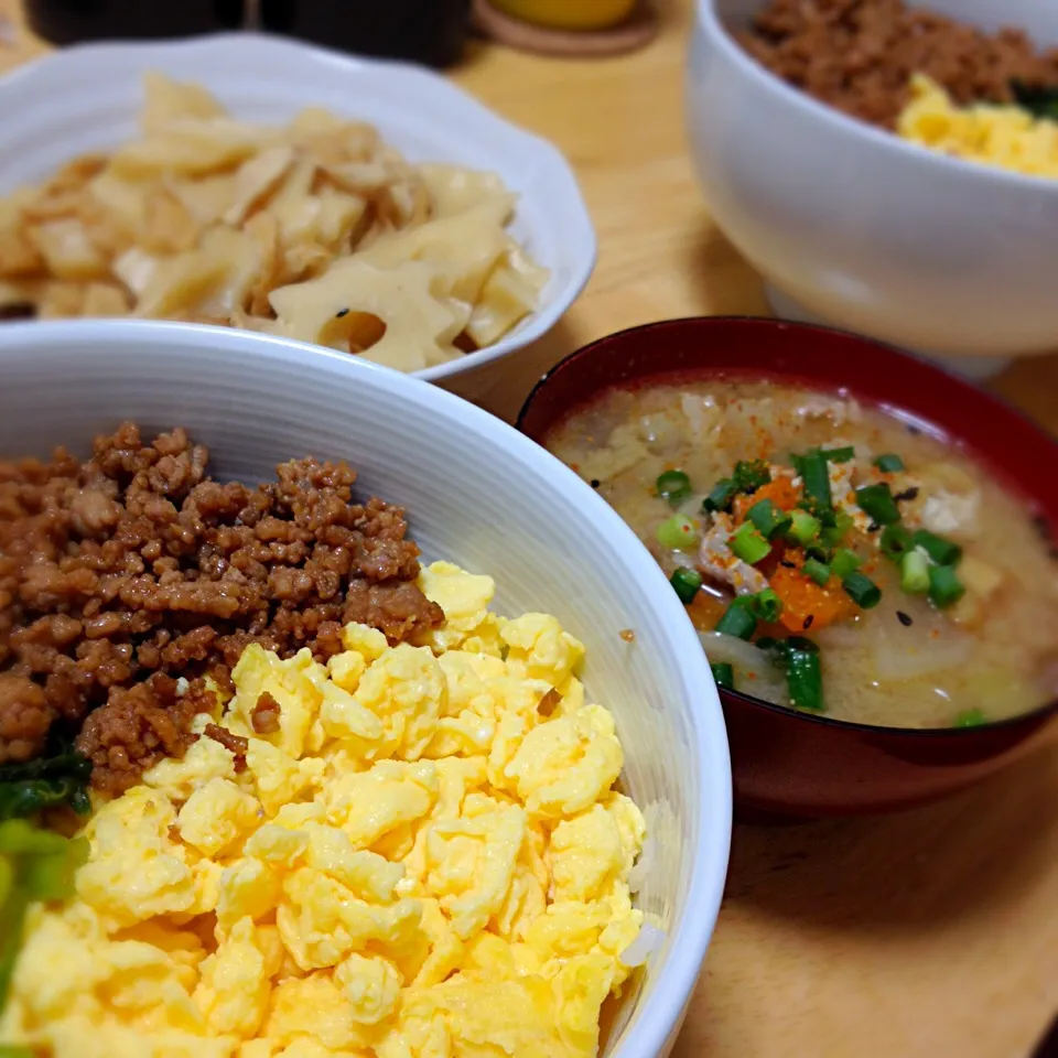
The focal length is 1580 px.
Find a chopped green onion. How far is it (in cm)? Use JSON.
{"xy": [803, 673], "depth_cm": 31.0}
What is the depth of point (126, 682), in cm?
27.1
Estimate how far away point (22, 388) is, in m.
0.273
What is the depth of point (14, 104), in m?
0.399
